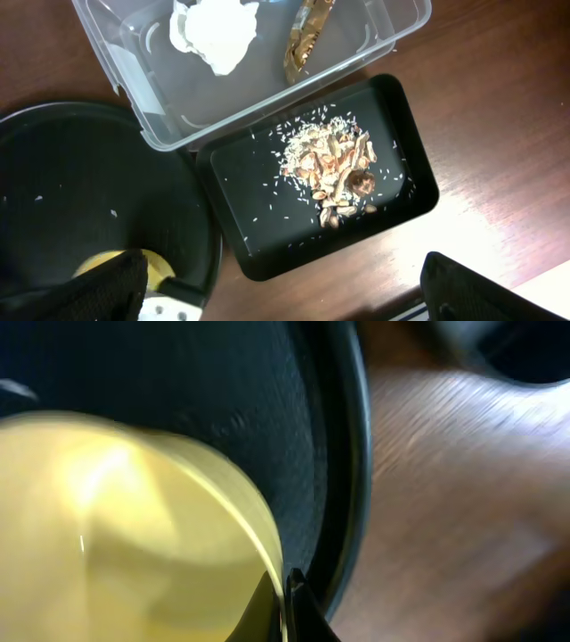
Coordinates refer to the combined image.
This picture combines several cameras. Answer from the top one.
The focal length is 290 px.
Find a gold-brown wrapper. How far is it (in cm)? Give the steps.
Location: (305, 37)
Edge pixels: (290, 32), (314, 43)
Apparent span = √((314 − 290)² + (43 − 32)²) = 26 px
Actual span ≈ 3.3 cm
Distance = focal length × actual span ÷ apparent span = 290 × 3.3 ÷ 26 = 36.8 cm
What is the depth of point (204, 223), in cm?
39.1
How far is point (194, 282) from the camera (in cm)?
39.5
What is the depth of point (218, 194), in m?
0.39
